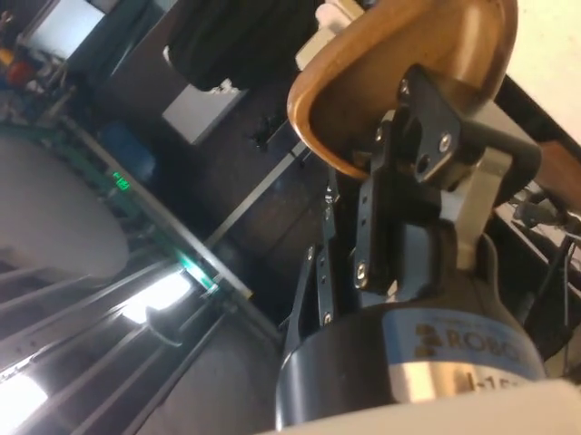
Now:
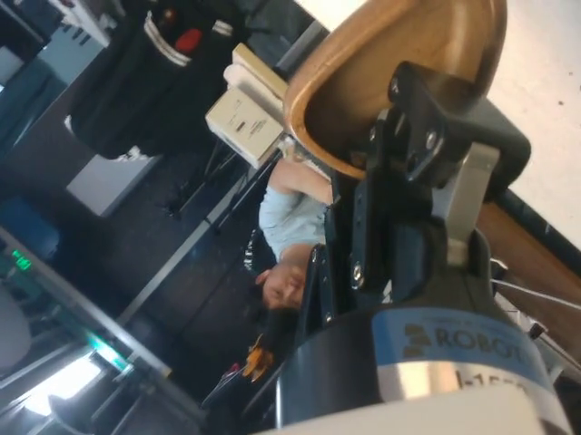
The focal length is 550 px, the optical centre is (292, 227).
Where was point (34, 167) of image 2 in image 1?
[133, 93]
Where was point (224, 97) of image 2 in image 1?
[315, 37]
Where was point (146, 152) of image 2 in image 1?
[237, 85]
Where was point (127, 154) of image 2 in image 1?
[220, 87]
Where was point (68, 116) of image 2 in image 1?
[166, 47]
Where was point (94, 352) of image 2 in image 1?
[184, 270]
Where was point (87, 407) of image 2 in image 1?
[176, 319]
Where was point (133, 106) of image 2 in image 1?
[227, 38]
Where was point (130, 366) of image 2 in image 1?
[215, 286]
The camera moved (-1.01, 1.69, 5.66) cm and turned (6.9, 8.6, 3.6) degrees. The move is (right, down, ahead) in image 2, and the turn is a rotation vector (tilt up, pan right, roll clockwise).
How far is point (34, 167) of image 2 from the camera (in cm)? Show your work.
Match in image 1: (133, 93)
Lens distortion: small
With the camera's turn undone = (133, 93) rotated by (-6.9, -8.6, -3.6) degrees = (37, 169)
Parallax in x = 37 - 34 = 3 px, too small to triangulate
Depth by eye ~ 452.7 cm
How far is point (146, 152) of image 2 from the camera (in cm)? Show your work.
Match in image 1: (237, 85)
Lens distortion: small
With the camera's turn undone = (237, 85) rotated by (-6.9, -8.6, -3.6) degrees = (147, 157)
Parallax in y = 157 - 152 = 5 px, too small to triangulate
Depth by eye ~ 236.3 cm
